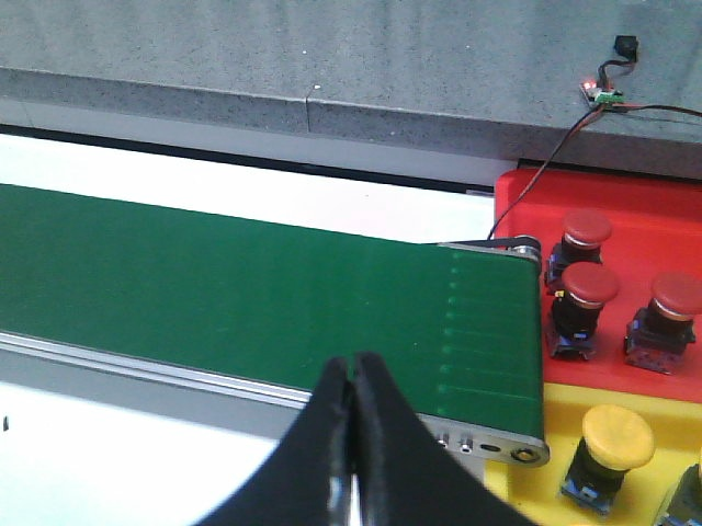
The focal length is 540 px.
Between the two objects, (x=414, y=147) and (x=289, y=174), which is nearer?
(x=414, y=147)

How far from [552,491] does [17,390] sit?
0.397 metres

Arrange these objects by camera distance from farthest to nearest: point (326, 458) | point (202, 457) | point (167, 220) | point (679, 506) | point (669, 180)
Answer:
1. point (669, 180)
2. point (167, 220)
3. point (202, 457)
4. point (679, 506)
5. point (326, 458)

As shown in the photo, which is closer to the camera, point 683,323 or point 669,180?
point 683,323

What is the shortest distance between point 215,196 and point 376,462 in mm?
545

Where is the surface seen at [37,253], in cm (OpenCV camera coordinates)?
(-24.4, 0.3, 42.9)

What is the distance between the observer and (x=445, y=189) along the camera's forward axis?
59.7 cm

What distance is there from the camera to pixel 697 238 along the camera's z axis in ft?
1.722

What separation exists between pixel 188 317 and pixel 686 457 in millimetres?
353

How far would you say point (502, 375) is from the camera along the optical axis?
33.9 cm

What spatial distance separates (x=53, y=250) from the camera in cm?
43.2

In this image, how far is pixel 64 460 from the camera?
1.242 ft

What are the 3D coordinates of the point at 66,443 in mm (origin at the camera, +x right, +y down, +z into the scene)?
(-200, 137, 388)

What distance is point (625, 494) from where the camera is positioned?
35.2 cm

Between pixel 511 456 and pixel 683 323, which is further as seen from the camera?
pixel 683 323

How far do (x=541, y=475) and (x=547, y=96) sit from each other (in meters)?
0.359

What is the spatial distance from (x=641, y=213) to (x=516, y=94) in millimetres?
172

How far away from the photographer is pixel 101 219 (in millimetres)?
457

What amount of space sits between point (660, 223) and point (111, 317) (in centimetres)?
50.6

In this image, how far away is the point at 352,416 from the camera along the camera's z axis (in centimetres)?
8.8

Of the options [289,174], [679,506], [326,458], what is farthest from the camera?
[289,174]

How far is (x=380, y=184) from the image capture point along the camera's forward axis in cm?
60.2

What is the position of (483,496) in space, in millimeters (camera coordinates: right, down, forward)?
(16, 29, 65)
